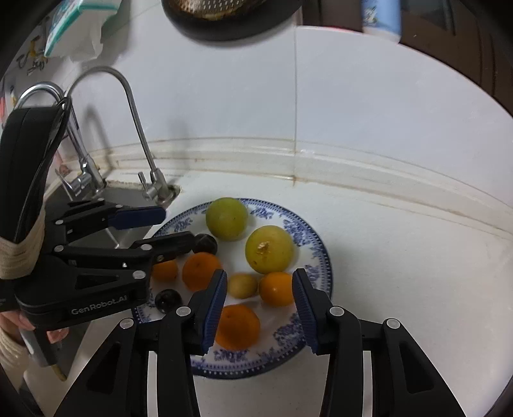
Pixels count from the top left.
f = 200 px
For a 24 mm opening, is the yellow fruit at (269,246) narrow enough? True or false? False
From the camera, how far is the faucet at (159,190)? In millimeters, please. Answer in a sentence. It's 306 mm away.
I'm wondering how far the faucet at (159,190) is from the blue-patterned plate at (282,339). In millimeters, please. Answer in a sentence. I get 292 mm.
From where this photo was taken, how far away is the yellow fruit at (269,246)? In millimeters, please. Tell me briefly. 172 mm from the camera.
